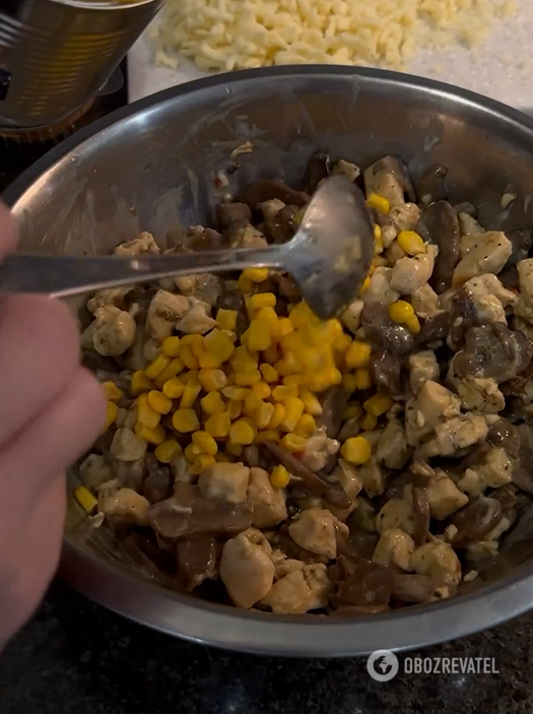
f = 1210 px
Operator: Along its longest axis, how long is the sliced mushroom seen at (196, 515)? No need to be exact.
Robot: 0.04 m.
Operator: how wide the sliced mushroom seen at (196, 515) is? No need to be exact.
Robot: 0.02 m.
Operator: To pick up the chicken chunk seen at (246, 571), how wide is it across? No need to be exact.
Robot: 0.02 m.
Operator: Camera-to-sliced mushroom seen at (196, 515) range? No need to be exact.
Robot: 0.48 m.
